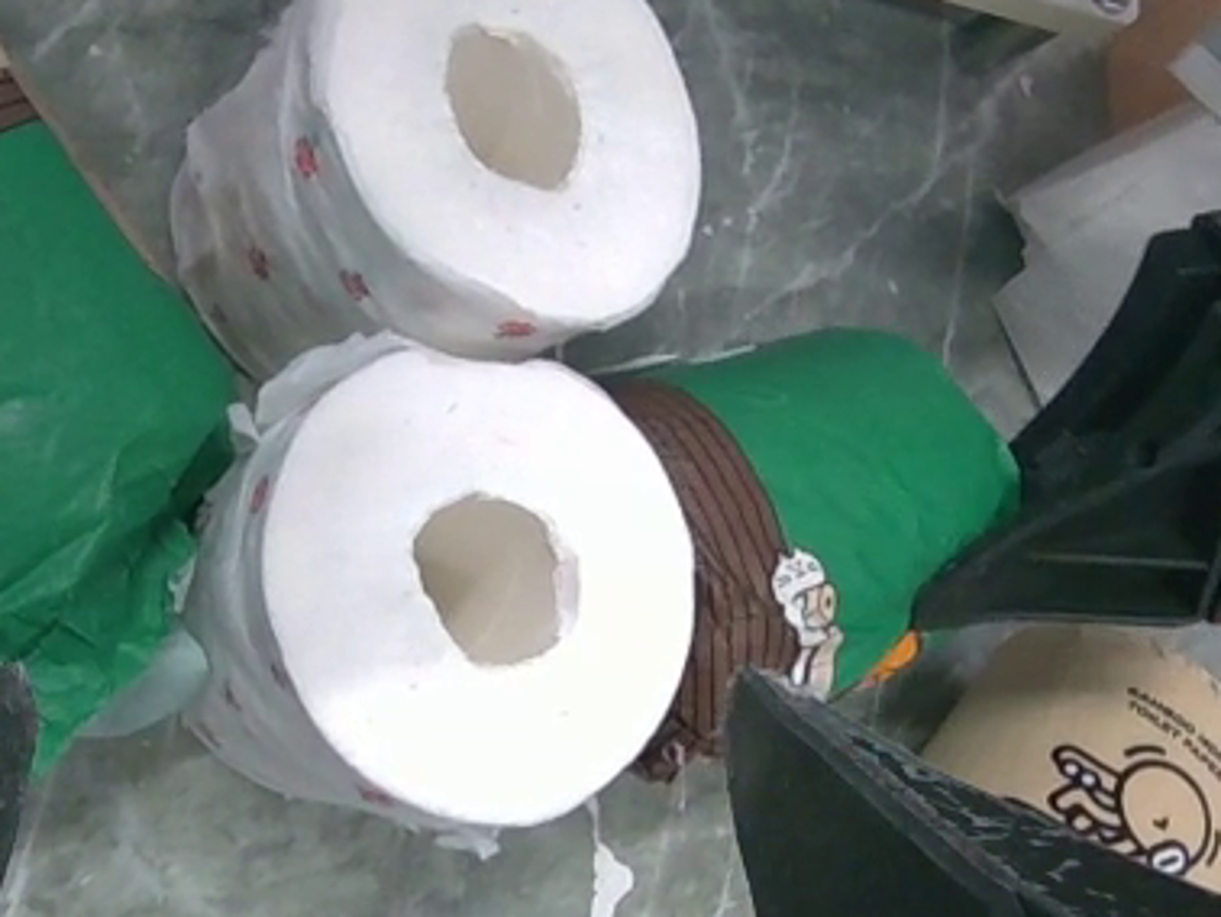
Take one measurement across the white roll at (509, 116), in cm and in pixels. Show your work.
Actual size ≈ 13.3 cm
Edges: (188, 141), (690, 103)
Apparent size = sqrt((690 - 188)^2 + (141 - 103)^2) = 503 px
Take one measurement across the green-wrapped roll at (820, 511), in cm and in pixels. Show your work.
Actual size ≈ 10.6 cm
Edges: (807, 335), (835, 692)
Apparent size = sqrt((835 - 807)^2 + (692 - 335)^2) = 358 px
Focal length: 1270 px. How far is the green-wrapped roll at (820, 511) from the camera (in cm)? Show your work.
Depth = focal length * actual size / apparent size = 1270 * 10.6 / 358 = 37.6 cm
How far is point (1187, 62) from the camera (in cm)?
30.1
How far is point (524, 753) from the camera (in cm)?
28.1
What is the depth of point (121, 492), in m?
0.265
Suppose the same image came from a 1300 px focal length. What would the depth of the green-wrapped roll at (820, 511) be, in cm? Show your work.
Depth = focal length * actual size / apparent size = 1300 * 10.6 / 358 = 38.5 cm
